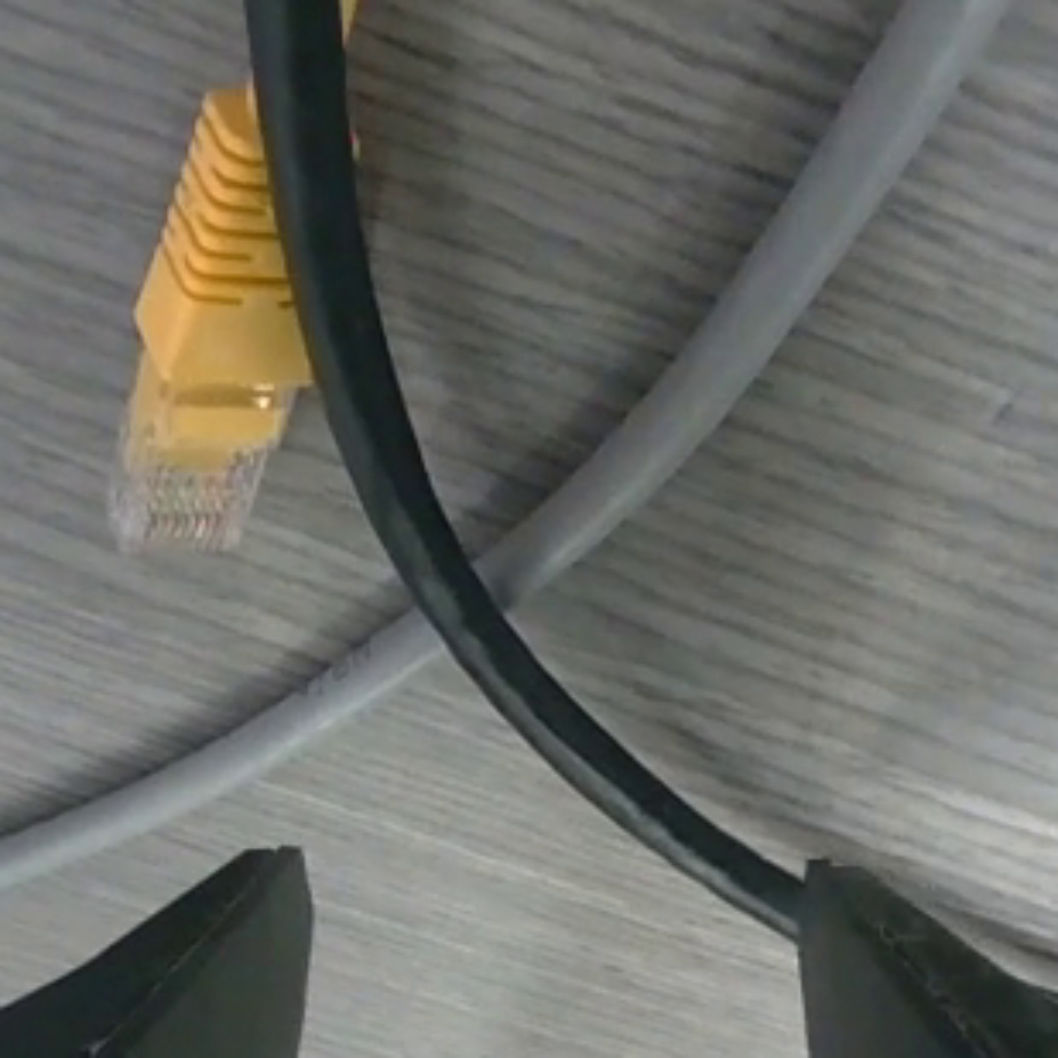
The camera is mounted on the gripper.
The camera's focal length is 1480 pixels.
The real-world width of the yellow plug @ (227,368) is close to 0.013 m.
